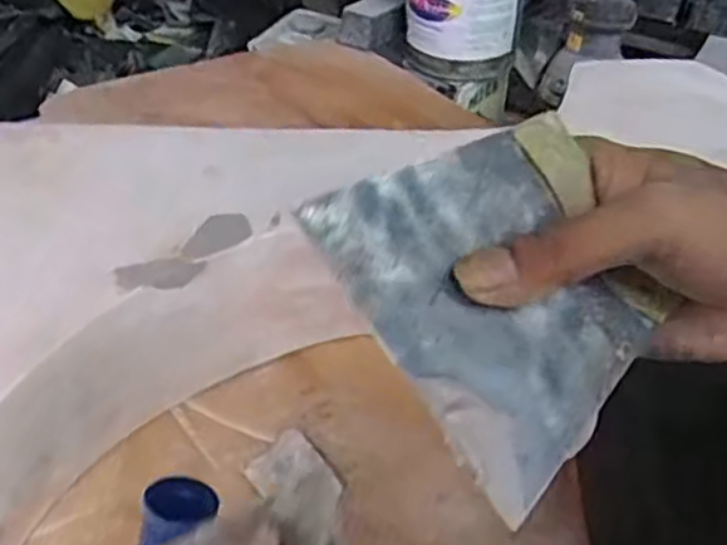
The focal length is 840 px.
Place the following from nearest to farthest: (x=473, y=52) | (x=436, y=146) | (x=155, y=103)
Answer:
(x=436, y=146) < (x=155, y=103) < (x=473, y=52)

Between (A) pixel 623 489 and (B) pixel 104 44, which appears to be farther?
(B) pixel 104 44

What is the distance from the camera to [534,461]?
0.262 meters

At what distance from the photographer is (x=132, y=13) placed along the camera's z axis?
1556mm

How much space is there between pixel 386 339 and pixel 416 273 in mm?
25

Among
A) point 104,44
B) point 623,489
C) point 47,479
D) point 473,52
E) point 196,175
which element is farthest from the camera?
point 104,44

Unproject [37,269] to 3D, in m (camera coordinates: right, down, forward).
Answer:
(-0.231, -0.003, 0.598)

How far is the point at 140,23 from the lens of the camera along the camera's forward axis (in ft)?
5.045

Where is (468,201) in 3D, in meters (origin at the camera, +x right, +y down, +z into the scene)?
(0.035, -0.024, 0.283)

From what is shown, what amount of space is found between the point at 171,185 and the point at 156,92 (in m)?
0.399

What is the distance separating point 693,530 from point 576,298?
26.5 cm

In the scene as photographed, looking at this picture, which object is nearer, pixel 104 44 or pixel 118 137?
pixel 118 137

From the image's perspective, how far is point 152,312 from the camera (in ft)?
1.968

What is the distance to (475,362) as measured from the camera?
269 mm

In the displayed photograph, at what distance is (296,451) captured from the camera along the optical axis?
0.640 m

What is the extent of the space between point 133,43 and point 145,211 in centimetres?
90.7

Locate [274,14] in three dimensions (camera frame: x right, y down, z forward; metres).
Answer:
(-0.163, -0.473, 1.516)

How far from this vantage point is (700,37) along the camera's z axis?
51.69 inches

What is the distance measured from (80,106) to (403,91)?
41.3cm

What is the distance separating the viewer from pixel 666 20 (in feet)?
4.241

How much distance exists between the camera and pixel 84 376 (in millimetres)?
582

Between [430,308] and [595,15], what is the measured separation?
860 mm

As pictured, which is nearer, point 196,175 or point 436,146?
point 196,175
